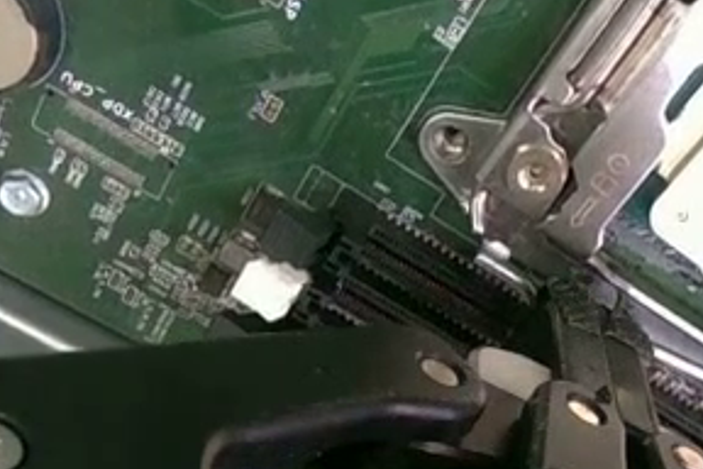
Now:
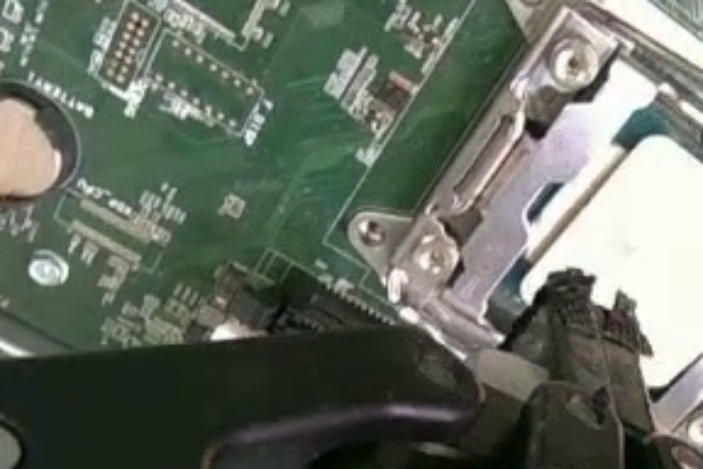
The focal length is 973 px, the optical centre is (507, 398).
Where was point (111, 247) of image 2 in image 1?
[105, 165]
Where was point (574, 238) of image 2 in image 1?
out of view
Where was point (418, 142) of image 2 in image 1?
[519, 14]
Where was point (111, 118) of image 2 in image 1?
out of view
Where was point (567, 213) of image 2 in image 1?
out of view
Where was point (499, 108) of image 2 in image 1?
out of view
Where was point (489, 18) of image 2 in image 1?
out of view
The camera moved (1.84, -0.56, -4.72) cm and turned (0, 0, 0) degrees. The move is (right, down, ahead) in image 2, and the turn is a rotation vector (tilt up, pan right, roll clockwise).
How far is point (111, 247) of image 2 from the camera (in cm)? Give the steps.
In image 1: (105, 165)
Lens distortion: small
With the camera's turn undone = (105, 165) rotated by (0, 0, 0) degrees = (105, 165)
Shift in y = 165 − 247 = -82 px
Pixels from centre = 165 − 398 = -233 px
Depth = (focal length × move down − pixels from centre × move ahead) / shift = (973 × (-0.56) − (-233) × (-4.72)) / (-82) = (-544.88 − 1099.76) / (-82) = -1644.64 / (-82) = 20.1 cm
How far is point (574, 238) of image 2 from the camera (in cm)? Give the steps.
In image 1: out of view, so can't triangulate
Depth ≈ 18.4 cm
